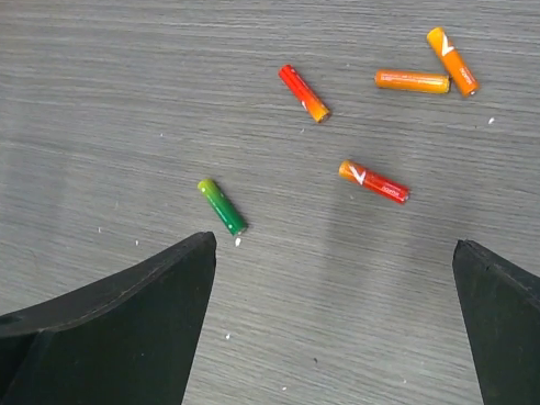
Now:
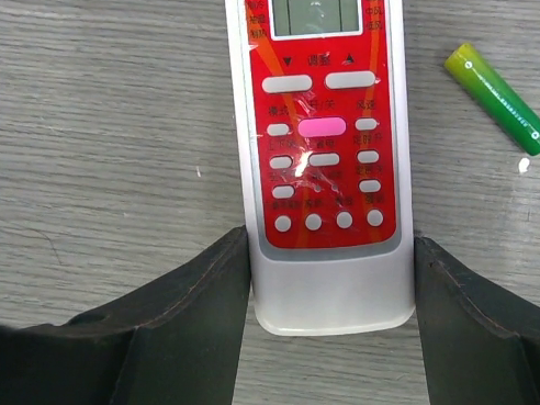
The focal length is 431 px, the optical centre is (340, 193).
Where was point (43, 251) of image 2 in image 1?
[31, 262]
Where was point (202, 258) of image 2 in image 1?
on the gripper
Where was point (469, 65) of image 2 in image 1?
[204, 190]
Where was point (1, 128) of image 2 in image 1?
[26, 201]
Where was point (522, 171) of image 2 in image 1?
[237, 245]
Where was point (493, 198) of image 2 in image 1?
[223, 257]
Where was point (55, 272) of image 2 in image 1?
[34, 273]
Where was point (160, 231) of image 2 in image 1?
[80, 257]
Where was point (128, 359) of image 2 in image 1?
on the gripper
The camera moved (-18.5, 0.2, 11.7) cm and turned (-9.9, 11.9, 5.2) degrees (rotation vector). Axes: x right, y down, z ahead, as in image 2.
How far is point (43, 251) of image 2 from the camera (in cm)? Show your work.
Same point in image 1: (31, 262)
Lens distortion: small
Without the rotation = (31, 262) rotated by (9.9, -11.9, -5.2) degrees = (-116, 230)
Parallax in x = -116 - 43 = -159 px
Pixels from centre = -116 - 340 = -456 px
Depth = (focal length * move right - pixels from centre * move ahead) / parallax = (431 * (-18.5) - (-456) * 11.7) / (-159) = (-7973.5 - (-5335.2)) / (-159) = -2638.3 / (-159) = 16.6 cm
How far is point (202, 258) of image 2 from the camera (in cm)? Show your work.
Same point in image 1: it moves with the camera, so can't triangulate
Estimated depth ≈ 11.6 cm
